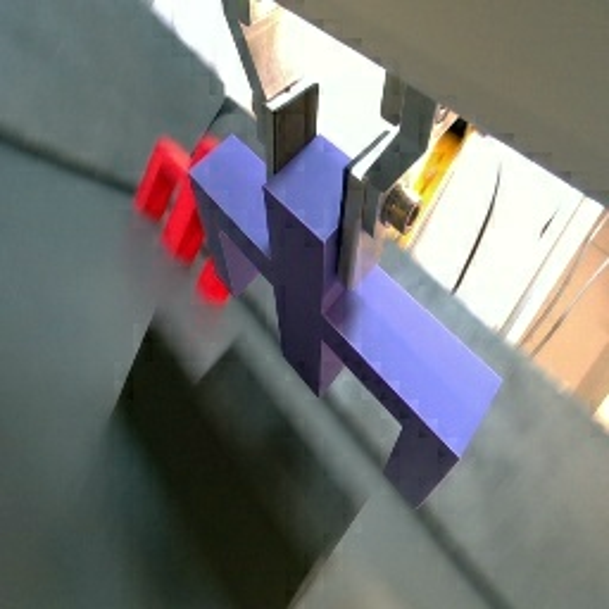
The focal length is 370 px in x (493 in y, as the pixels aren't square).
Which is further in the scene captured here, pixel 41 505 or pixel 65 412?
pixel 65 412

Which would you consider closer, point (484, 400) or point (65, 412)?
point (484, 400)

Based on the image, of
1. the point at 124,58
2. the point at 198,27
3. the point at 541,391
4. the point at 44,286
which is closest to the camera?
the point at 44,286

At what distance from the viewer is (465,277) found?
519 mm

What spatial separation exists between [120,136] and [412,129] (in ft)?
1.458

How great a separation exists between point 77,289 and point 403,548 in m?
0.284

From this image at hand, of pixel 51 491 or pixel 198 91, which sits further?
pixel 198 91

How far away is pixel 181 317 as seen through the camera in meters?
0.329

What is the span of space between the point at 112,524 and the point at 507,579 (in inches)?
12.87

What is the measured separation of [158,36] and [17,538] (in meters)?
0.497

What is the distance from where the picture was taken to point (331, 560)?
0.230 m

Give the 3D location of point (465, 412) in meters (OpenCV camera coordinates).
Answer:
(0.061, 0.029, 0.134)

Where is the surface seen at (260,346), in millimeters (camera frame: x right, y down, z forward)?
(-39, 31, 394)

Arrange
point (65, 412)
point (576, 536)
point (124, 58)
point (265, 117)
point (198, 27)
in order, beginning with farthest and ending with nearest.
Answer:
point (198, 27)
point (124, 58)
point (576, 536)
point (65, 412)
point (265, 117)

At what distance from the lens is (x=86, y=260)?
0.967ft

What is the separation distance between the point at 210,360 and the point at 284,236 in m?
0.186

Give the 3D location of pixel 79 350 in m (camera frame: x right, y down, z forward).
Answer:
(-0.130, 0.020, 0.220)

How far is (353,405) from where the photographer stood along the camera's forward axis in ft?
1.284

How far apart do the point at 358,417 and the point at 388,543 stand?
0.115 metres

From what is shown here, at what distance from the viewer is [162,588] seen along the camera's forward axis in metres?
0.154

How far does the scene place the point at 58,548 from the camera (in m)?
0.140

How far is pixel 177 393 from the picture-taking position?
0.185 m

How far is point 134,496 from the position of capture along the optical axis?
17.6 cm
